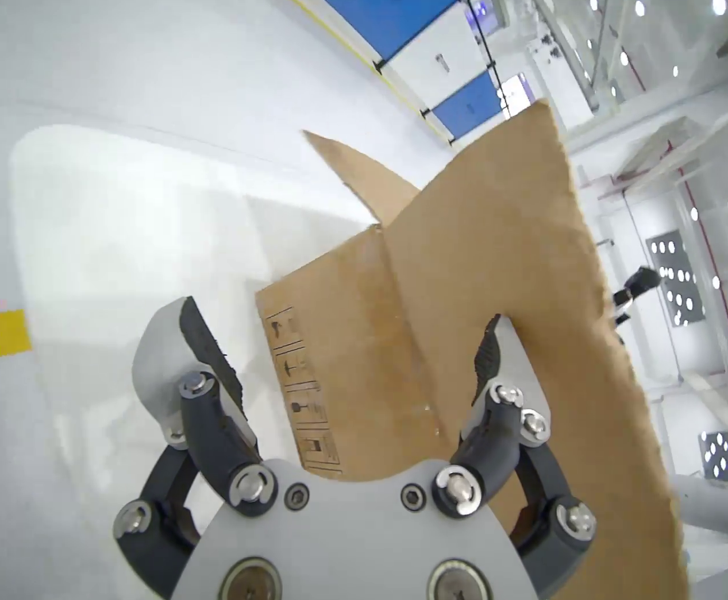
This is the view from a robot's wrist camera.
* **pixel column 561, row 347 z-depth:** 4.5 in.
* **pixel column 510, row 345 distance to camera:** 4.2 in.
* **pixel column 77, row 54 z-depth:** 30.2 in.
* **3D distance between pixel column 510, row 345 and pixel column 414, row 305:** 2.8 in.
* **pixel column 97, row 507 distance to camera:** 5.6 in.
* **pixel column 204, row 83 depth:** 45.8 in.
* **farther object (pixel column 414, row 305 | pixel column 405, row 135):** Pixel column 405, row 135.
* **Euclidean distance pixel column 97, row 507 to pixel column 77, row 54:** 54.0 in.
